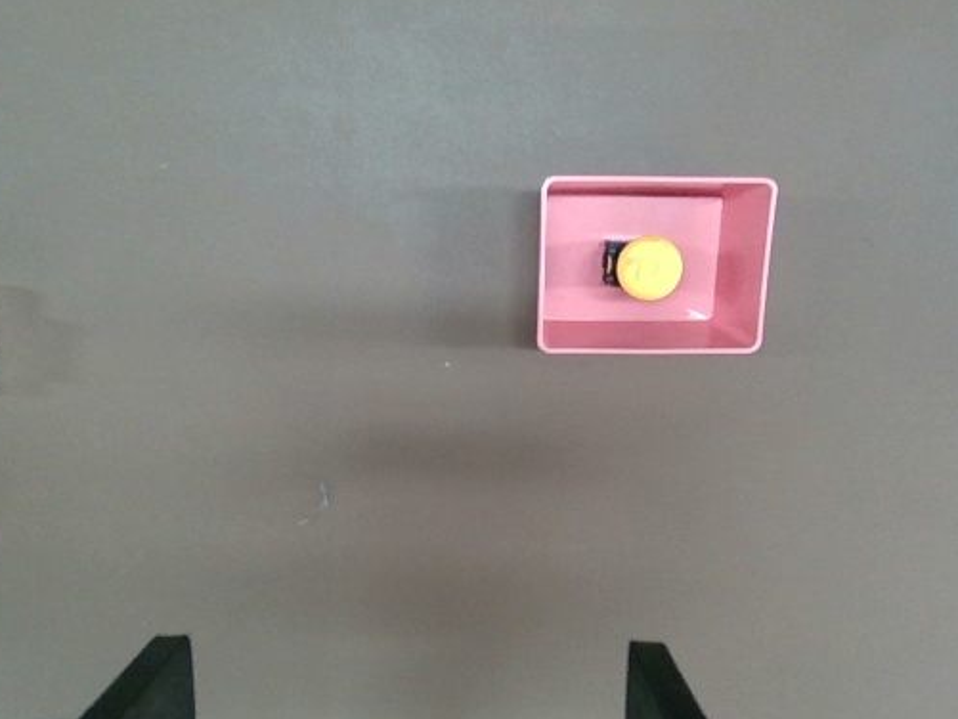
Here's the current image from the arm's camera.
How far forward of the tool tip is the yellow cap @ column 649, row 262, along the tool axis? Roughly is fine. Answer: About 296 millimeters.
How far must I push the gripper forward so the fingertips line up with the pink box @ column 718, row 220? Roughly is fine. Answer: About 373 millimeters.
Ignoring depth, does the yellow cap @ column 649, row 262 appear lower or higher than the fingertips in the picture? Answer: Higher.
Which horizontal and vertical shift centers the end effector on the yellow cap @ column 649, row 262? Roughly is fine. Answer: 124 millimeters right; 104 millimeters up.
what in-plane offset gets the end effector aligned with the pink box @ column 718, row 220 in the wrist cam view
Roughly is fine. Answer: 192 millimeters right; 137 millimeters up.
